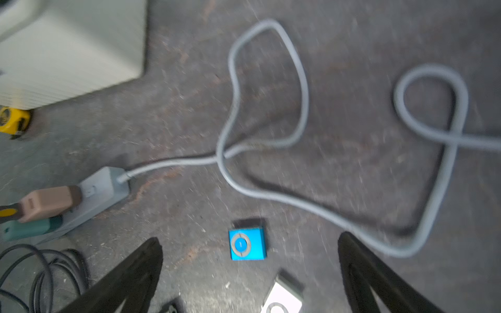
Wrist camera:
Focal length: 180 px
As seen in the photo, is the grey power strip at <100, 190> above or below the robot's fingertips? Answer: above
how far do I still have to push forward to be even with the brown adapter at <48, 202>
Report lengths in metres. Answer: 0.102 m
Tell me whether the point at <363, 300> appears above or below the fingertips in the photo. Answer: below
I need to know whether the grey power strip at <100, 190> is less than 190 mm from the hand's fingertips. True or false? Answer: false
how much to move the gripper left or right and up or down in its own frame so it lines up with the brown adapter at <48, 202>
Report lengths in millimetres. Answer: 245 mm left, 61 mm down
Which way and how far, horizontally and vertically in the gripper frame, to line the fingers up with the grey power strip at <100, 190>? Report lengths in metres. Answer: 0.203 m left, 0.064 m down
